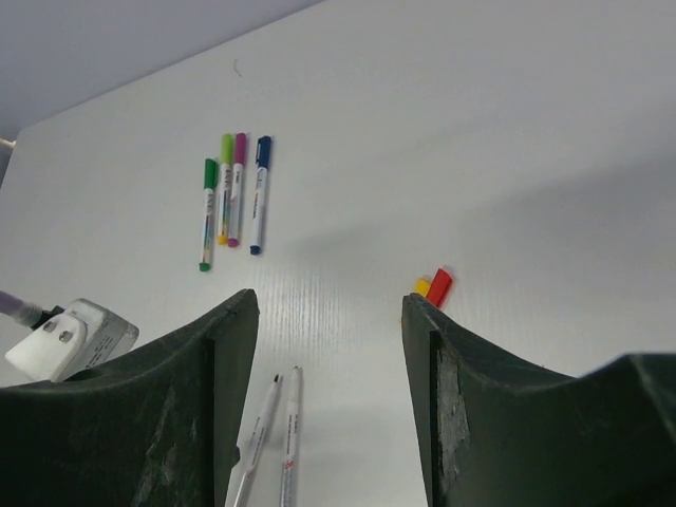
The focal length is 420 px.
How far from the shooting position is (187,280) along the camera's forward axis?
0.455 meters

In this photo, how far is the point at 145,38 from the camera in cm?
56.5

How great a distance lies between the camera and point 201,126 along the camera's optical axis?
534 mm

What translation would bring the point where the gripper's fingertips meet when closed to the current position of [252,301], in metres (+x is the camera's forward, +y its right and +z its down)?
(-0.006, -0.029, 0.001)

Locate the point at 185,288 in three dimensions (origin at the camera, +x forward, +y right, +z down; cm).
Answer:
(45.3, -17.6, 4.2)

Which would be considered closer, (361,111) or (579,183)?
(579,183)

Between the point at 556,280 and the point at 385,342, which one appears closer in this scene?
the point at 556,280

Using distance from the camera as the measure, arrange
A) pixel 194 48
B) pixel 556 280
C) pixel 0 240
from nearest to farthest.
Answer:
pixel 556 280, pixel 194 48, pixel 0 240

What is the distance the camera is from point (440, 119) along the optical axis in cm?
39.5

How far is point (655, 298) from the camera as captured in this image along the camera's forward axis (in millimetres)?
281

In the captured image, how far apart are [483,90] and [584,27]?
0.328 ft

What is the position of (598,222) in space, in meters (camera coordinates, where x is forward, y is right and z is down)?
(0.311, 0.191, -0.021)

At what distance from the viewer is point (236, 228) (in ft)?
1.479

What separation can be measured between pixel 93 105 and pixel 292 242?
0.483 meters

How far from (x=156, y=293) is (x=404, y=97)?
1.126ft

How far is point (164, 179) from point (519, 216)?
424 mm

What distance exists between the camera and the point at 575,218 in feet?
1.047

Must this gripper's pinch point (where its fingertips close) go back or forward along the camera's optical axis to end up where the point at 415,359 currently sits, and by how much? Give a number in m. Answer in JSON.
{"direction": "back", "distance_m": 0.029}

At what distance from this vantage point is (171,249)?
48.1cm

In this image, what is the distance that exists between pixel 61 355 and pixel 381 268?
0.243m

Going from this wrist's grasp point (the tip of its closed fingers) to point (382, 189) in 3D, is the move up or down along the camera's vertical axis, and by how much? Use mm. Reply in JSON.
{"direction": "up", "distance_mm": 75}

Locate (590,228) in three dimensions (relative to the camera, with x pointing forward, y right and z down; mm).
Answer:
(312, 185, -16)

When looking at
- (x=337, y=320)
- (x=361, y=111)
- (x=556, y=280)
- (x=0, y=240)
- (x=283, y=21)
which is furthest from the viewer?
(x=0, y=240)

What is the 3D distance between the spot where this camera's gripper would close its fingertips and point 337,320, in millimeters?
224

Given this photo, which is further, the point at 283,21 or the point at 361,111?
the point at 283,21

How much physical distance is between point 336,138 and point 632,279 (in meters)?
0.293

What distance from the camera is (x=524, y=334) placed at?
30.7 cm
